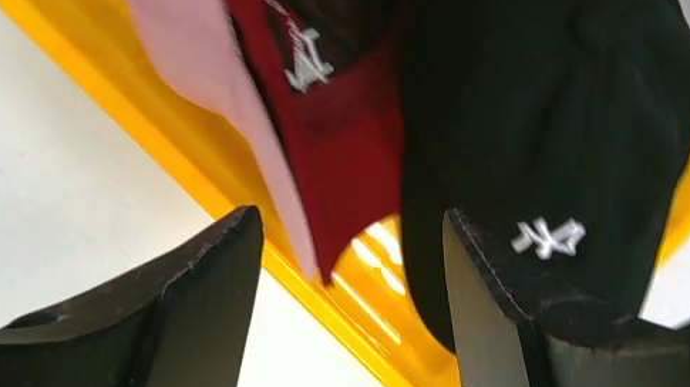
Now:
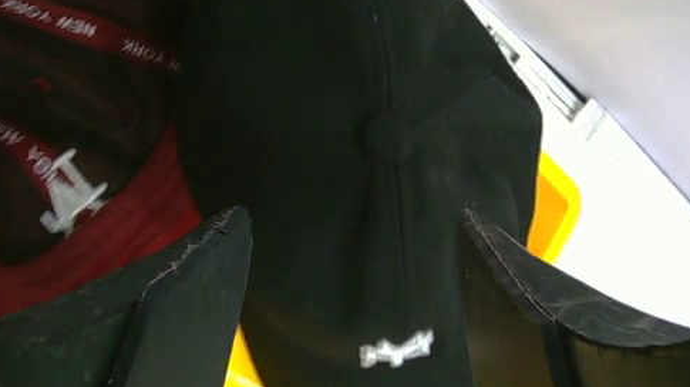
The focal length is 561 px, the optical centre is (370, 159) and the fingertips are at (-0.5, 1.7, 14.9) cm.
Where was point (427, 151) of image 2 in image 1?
[625, 48]
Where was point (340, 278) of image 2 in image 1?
[526, 141]
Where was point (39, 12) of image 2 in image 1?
out of view
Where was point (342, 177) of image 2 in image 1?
[550, 55]
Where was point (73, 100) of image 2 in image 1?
out of view
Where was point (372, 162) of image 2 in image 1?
[578, 46]
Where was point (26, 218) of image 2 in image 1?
[277, 68]
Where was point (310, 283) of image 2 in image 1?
[500, 143]
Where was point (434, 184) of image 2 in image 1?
[626, 75]
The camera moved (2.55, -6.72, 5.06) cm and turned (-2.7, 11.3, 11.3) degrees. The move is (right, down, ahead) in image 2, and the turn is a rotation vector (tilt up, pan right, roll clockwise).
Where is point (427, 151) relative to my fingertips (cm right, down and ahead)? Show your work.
Same point in image 1: (625, 48)
Lens distortion: small
Without the rotation = (625, 48) rotated by (2.7, -11.3, -11.3) degrees = (477, -7)
Parallax in y = -7 - 151 = -158 px
Pixels from centre = -7 - 159 = -166 px
Depth = (focal length · move down - pixels from centre · move ahead) / parallax = (561 · (-6.72) - (-166) · 5.06) / (-158) = (-3769.92 - (-839.96)) / (-158) = -2929.96 / (-158) = 18.5 cm
Right of the camera = (x - centre x) · depth / focal length = (427 - 370) · 18.5 / 561 = 1.9 cm
Down from the camera = (y - centre y) · depth / focal length = (151 - 159) · 18.5 / 561 = -0.3 cm
From the fingertips = (right, down, depth) - fingertips = (1.9, -0.3, 18.5) - (-0.5, 1.7, 14.9) = (2.4, -2.0, 3.6) cm
Between the fingers? no
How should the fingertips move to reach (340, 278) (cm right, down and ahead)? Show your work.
Same point in image 1: (526, 141)
Lens distortion: small
Without the rotation = (526, 141) rotated by (2.7, -11.3, -11.3) degrees = (404, 97)
Parallax in y = 97 - 278 = -181 px
Pixels from centre = 97 - 159 = -62 px
Depth = (focal length · move down - pixels from centre · move ahead) / parallax = (561 · (-6.72) - (-62) · 5.06) / (-181) = (-3769.92 - (-313.72)) / (-181) = -3456.2 / (-181) = 19.1 cm
Right of the camera = (x - centre x) · depth / focal length = (340 - 370) · 19.1 / 561 = -1.0 cm
Down from the camera = (y - centre y) · depth / focal length = (278 - 159) · 19.1 / 561 = 4.1 cm
From the fingertips = (right, down, depth) - fingertips = (-1.0, 4.1, 19.1) - (-0.5, 1.7, 14.9) = (-0.5, 2.4, 4.2) cm
Between the fingers? no
